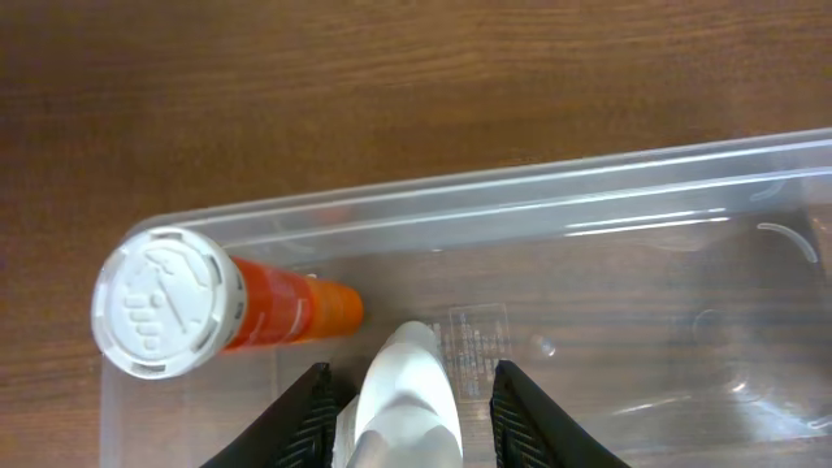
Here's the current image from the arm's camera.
end effector lateral offset to the orange tube near (302,310) ... 3.8 cm to the left
Gripper-view vertical move to the white cap near (169,299) ... Up
forward gap from fingertips along the approach axis to the white cap near (169,299) ... 0.7 cm
lateral move to align with the white cap near (169,299) ... 5.5 cm to the left
gripper approach offset of the orange tube near (302,310) ... 4.6 cm
